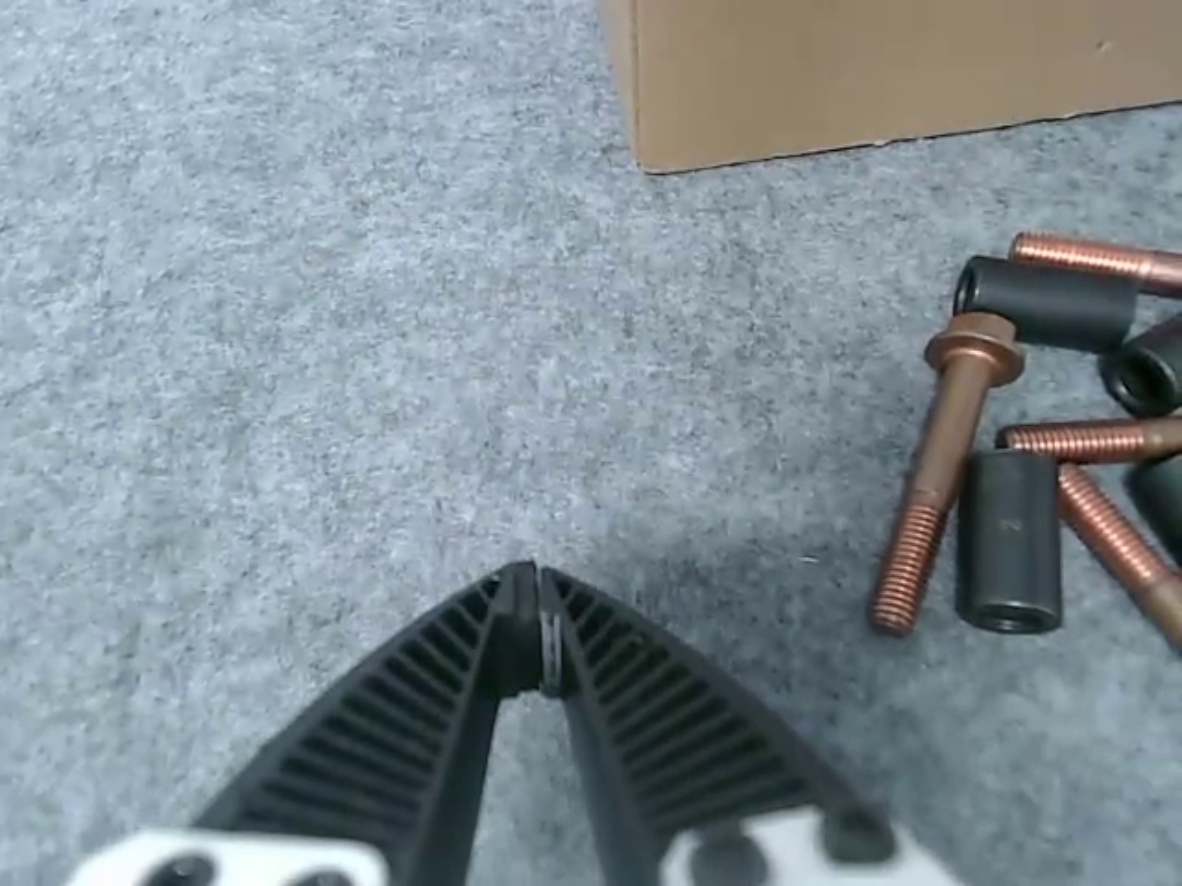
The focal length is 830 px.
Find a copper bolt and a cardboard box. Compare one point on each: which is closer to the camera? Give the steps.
Copper bolt: at (974, 355), depth ≈ 18.5 cm
Cardboard box: at (728, 82), depth ≈ 20.5 cm
Depths: 18.5 < 20.5
Closer to the camera: copper bolt
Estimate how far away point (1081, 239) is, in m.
0.203
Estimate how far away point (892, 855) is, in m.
0.074
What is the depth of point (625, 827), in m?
0.082
